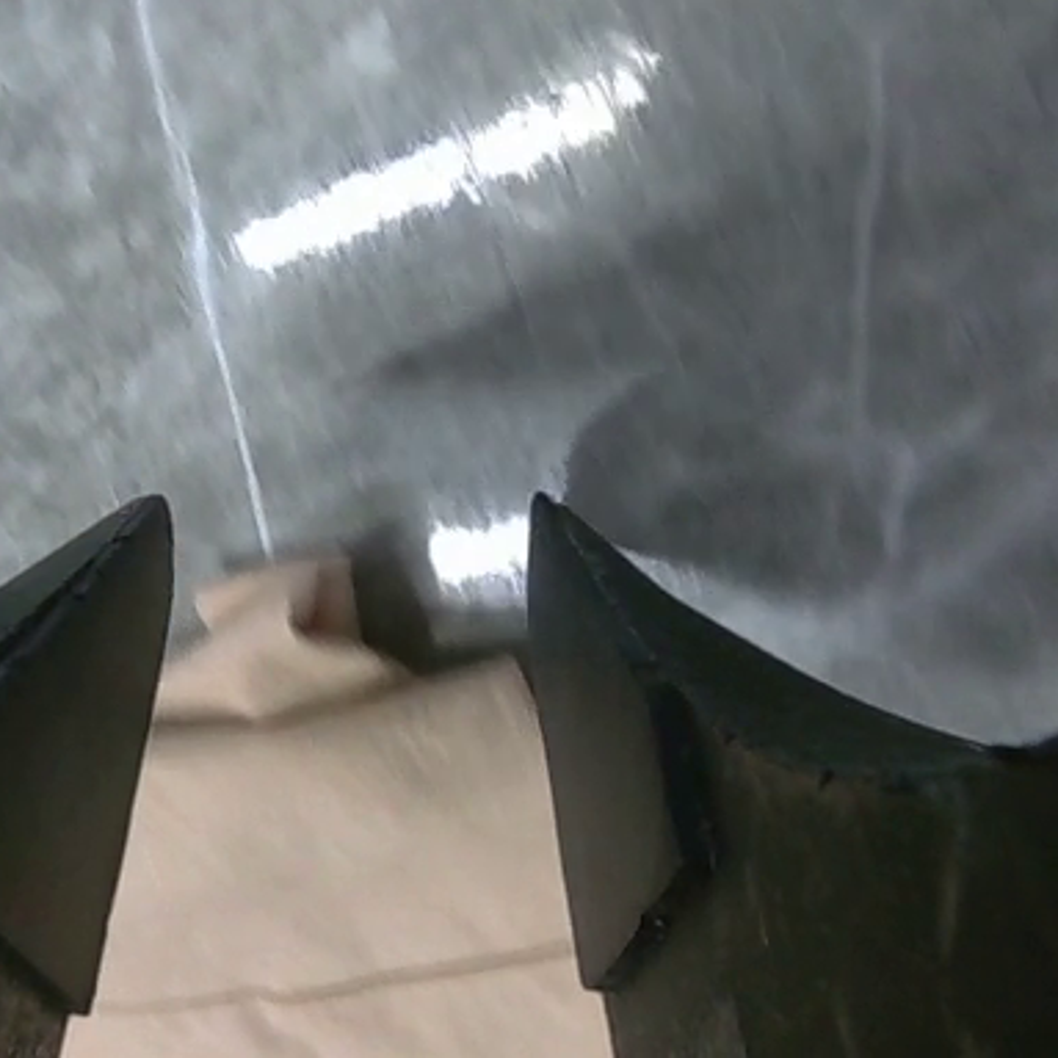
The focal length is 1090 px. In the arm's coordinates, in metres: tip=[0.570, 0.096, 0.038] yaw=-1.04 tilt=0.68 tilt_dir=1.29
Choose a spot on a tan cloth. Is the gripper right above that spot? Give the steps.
Tan cloth: at (341, 890)
Where the gripper would land: (407, 473)
Error right in the image: about -0.006 m
Error up in the image: about -0.077 m
Image right, in the arm's axes = (cos(yaw), sin(yaw)) = (cos(-1.04), sin(-1.04)) = (0.506, -0.862)
Image up, in the arm's axes = (-sin(yaw), cos(yaw)) = (0.862, 0.506)
Move = error right * image right + error up * image up = -0.006 * (0.506, -0.862) + (-0.077) * (0.862, 0.506) = (-0.069, -0.034) m
New position = tip + move = (0.570, 0.096) + (-0.069, -0.034) = (0.501, 0.062) m
Distance to move = sqrt((-0.069)^2 + (-0.034)^2) = 0.077 m
Lined up (within 0.02 m)? 0.077 >= 0.02, so no
